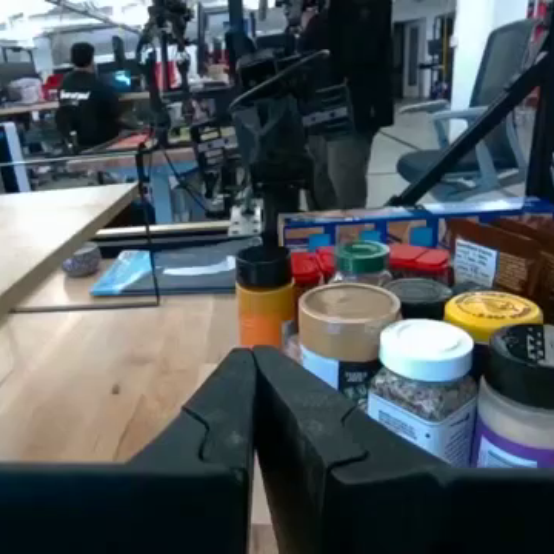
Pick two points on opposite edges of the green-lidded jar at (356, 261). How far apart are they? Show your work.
Real size: about 3.7 cm
Opposite edges: (336, 259), (387, 265)
Size in the image = sqrt((387 - 336)^2 + (265 - 259)^2) = 51 px
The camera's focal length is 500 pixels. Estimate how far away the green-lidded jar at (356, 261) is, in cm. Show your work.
Distance from the camera = focal length * real size / size in the image = 500 * 3.7 / 51 = 36.3 cm
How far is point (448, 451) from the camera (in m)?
0.245
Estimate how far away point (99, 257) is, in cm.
76.7
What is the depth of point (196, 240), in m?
0.806
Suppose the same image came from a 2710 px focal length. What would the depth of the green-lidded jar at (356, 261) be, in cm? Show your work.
Distance from the camera = focal length * real size / size in the image = 2710 * 3.7 / 51 = 196.6 cm
